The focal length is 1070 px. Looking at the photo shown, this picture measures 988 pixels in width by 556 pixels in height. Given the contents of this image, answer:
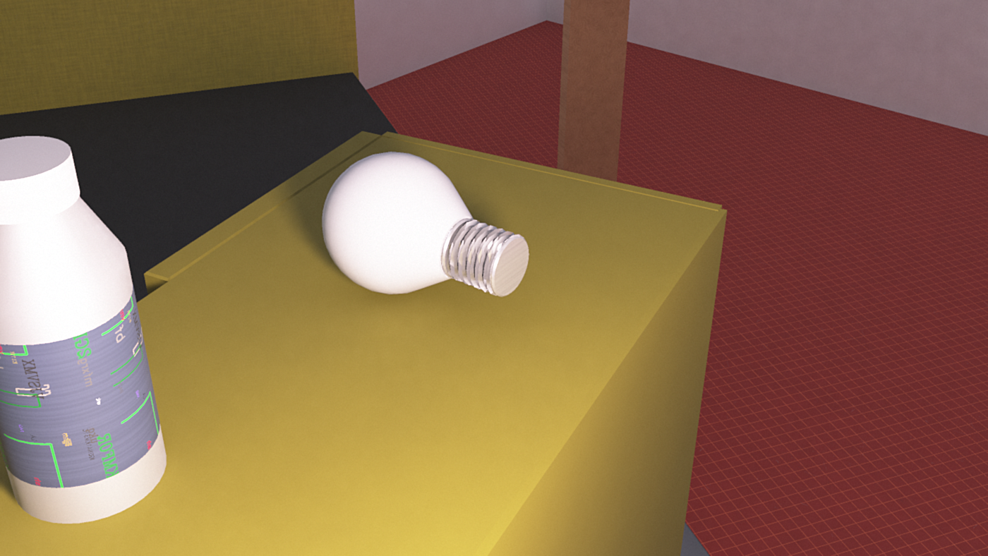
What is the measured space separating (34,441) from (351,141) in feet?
0.994

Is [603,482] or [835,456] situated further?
[835,456]

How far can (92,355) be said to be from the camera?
314mm

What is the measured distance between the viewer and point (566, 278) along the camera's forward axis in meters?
0.470

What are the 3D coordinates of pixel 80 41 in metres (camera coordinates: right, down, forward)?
(-0.707, -0.405, 1.838)

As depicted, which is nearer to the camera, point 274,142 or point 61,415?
point 61,415

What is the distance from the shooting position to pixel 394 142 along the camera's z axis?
59.1cm

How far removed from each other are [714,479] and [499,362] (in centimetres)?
179.4

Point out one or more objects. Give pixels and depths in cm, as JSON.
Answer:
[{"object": "bulb", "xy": [414, 231], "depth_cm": 42.0}]

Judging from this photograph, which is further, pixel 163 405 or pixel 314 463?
pixel 163 405

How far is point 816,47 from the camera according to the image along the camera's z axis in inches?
150.95

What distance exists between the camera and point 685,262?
48.2 centimetres

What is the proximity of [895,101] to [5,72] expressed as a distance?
9.634 feet

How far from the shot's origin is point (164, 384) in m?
0.402

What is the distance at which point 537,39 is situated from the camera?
4360 mm

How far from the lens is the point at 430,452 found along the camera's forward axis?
37.0 cm

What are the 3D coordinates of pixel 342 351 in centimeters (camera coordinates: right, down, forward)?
(-5.9, 2.9, 42.1)

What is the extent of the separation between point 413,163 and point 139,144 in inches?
56.43
